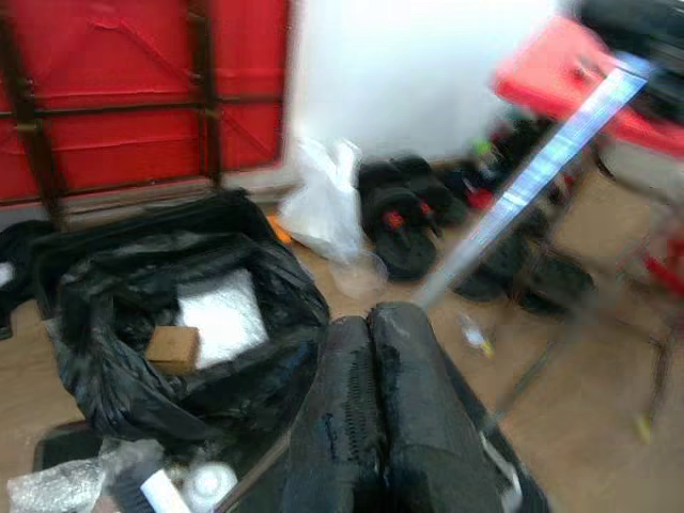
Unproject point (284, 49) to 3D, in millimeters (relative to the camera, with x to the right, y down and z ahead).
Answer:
(-141, -485, 1025)

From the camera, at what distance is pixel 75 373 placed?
67.5 cm

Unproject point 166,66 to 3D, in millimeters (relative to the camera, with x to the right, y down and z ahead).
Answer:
(-377, -398, 916)

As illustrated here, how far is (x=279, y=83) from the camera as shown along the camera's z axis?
3.517 ft

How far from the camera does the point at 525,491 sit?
0.857 m

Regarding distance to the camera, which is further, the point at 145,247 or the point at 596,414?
the point at 596,414

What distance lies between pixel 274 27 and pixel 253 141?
0.917 feet

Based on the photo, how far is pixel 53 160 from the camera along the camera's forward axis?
92.0 cm

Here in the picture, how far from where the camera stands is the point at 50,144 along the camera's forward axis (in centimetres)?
89.9

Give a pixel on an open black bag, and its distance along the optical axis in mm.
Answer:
(161, 320), 869 mm

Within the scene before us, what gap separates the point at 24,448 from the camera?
0.785 meters

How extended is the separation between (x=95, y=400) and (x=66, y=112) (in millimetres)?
584

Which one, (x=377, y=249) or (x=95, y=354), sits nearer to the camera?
(x=95, y=354)

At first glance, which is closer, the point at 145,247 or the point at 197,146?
the point at 145,247

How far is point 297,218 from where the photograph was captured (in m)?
1.192

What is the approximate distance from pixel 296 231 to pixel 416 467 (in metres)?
1.135

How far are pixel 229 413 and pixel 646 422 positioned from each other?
98.6cm

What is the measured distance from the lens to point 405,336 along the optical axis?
7.9cm
